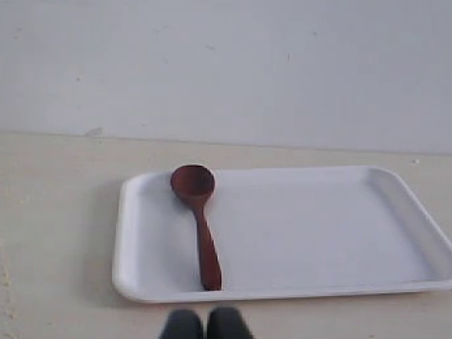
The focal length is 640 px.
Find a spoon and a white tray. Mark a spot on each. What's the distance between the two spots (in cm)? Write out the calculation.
Spoon: at (192, 180), depth ~ 59.5 cm
White tray: at (334, 230), depth ~ 54.4 cm
Offset in the image plane ~ 12.9 cm
Depth offset = 59.5 - 54.4 = 5.1 cm
Distance = sqrt(offset in the image plane**2 + depth offset**2) = sqrt(12.9**2 + 5.1**2) = 13.9 cm
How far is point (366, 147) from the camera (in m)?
0.685
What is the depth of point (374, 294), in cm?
46.2
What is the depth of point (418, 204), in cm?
56.1
